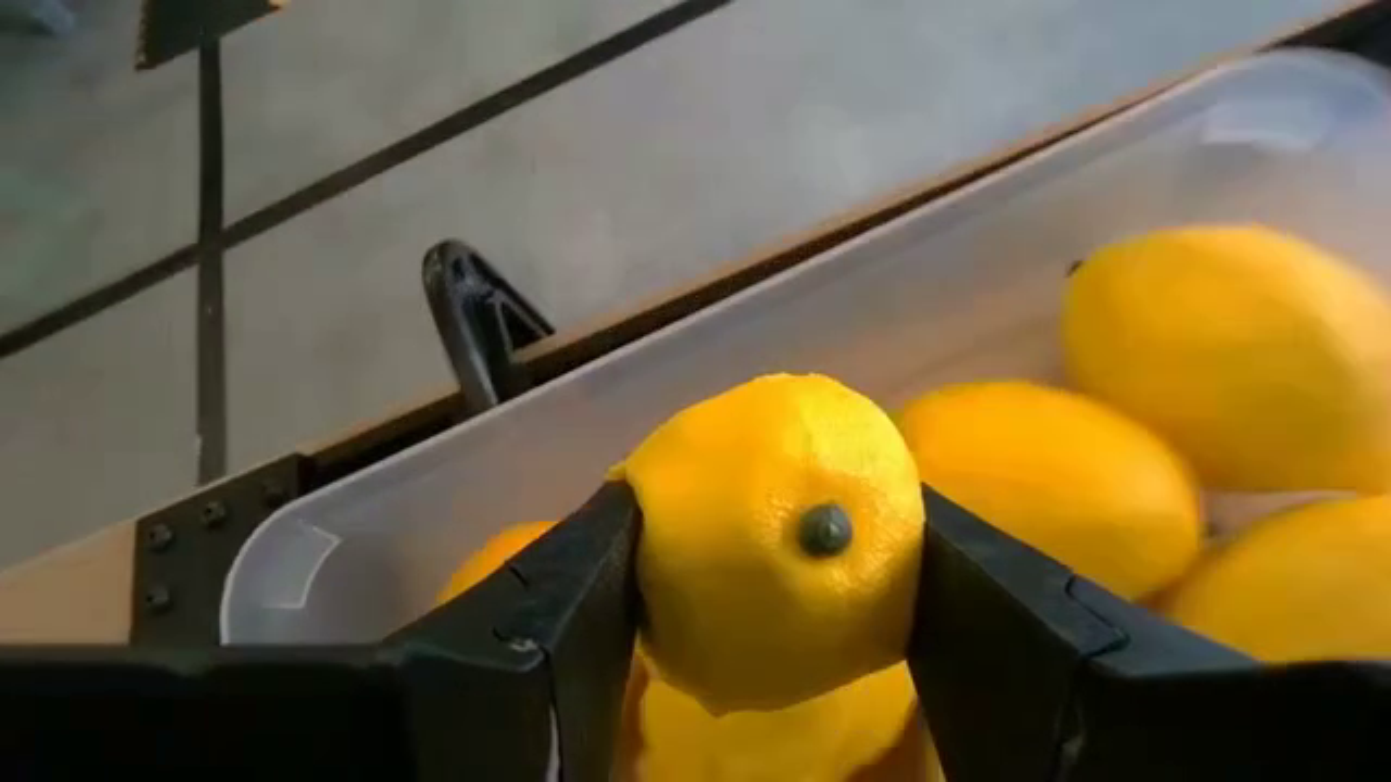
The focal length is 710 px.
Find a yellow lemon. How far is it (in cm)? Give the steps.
Location: (770, 476)
Edge pixels: (760, 379), (798, 700)
Span in pixels = √((798 - 760)² + (700 - 379)²) = 323 px
Actual span ≈ 4.4 cm
Depth = focal length × actual span / span in pixels = 710 × 4.4 / 323 = 9.7 cm
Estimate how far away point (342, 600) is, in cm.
18.5
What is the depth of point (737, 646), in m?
0.089
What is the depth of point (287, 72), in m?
1.880
